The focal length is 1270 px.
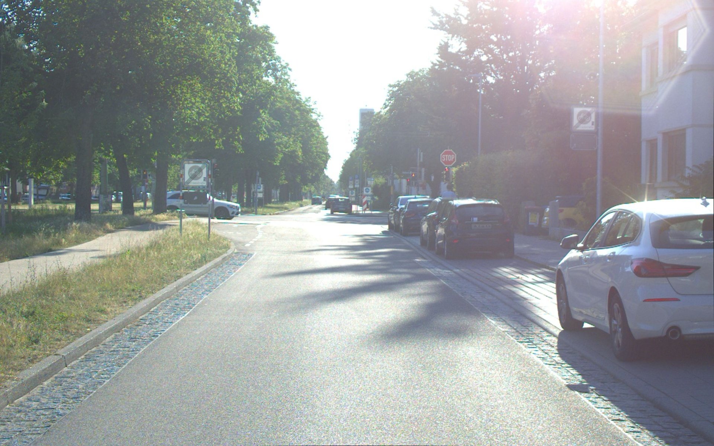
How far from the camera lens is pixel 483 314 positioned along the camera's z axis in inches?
635

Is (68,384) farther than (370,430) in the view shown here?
Yes

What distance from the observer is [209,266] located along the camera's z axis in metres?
23.2

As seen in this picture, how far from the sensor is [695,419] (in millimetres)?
8845

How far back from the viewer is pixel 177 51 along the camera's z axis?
40.9 m

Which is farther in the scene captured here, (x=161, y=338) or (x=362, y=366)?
(x=161, y=338)

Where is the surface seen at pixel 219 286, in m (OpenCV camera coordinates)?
(-2.07, 1.04, 19.63)

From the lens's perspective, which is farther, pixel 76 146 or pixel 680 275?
pixel 76 146

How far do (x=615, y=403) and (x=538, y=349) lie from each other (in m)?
3.08

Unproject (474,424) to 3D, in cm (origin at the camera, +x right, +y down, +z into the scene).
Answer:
(80, 136, 846)

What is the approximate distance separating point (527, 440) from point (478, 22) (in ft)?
195

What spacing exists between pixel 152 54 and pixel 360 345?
91.2 feet

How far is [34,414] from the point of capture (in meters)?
8.81

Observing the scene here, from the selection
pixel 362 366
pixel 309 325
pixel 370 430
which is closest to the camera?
pixel 370 430

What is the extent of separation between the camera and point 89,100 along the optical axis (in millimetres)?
44560

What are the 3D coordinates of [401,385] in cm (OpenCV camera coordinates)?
(36, 129, 995)

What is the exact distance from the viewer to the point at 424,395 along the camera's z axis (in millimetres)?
9498

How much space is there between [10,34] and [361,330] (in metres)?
28.0

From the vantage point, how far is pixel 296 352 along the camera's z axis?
11.8 metres

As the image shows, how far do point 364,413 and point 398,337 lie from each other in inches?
181

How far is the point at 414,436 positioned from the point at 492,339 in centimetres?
543

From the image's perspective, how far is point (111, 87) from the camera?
1612 inches

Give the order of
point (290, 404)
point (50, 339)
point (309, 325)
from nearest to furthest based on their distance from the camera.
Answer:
point (290, 404) → point (50, 339) → point (309, 325)
